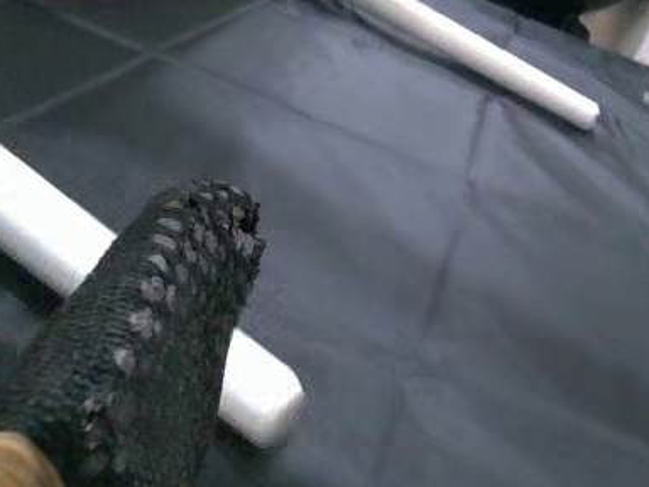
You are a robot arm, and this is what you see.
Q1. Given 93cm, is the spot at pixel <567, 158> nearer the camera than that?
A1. yes

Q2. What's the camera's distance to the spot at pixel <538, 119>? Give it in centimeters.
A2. 63.5cm

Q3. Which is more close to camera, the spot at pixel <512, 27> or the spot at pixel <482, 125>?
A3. the spot at pixel <482, 125>

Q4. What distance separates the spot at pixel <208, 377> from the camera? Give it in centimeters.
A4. 8.2cm

